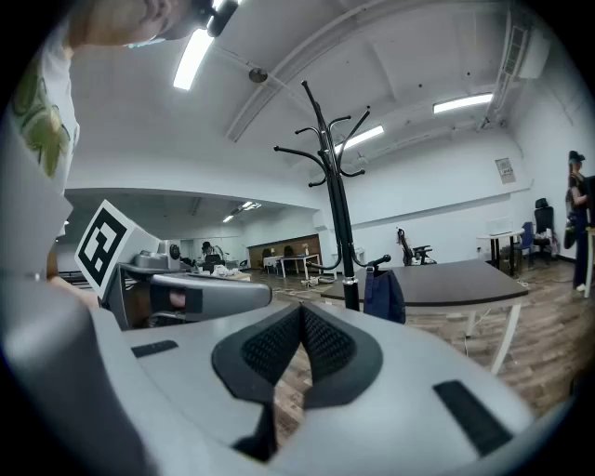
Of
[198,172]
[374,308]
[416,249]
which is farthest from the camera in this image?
[416,249]

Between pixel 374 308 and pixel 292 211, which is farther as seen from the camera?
pixel 292 211

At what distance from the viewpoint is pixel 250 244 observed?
17.764 ft

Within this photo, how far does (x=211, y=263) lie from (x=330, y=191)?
2996mm

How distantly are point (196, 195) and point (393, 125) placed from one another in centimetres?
421.4

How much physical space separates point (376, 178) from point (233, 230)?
5.141m

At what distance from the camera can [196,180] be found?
6.586 ft

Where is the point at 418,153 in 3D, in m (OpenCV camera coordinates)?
(2.804, -1.879, 2.397)

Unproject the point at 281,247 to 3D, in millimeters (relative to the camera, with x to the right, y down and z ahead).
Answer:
(-689, 533, 5442)

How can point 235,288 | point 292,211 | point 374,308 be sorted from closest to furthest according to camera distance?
point 235,288 → point 374,308 → point 292,211

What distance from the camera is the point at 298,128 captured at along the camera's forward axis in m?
2.554

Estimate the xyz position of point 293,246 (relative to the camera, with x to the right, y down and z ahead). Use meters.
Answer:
(-0.207, 0.479, 5.265)

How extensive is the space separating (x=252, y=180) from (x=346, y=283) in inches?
116.54

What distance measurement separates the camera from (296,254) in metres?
5.197

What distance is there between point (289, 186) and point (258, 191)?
978 mm

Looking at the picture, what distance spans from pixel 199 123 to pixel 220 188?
1.356 metres

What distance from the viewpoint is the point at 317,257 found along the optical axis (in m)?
4.578

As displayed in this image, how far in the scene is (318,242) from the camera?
454.6cm

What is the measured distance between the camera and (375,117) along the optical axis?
6.817ft

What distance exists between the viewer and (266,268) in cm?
538.1

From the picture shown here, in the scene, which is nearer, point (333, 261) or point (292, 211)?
point (333, 261)

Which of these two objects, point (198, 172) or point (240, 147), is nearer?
point (198, 172)

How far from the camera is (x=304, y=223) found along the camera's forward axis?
481.8 centimetres
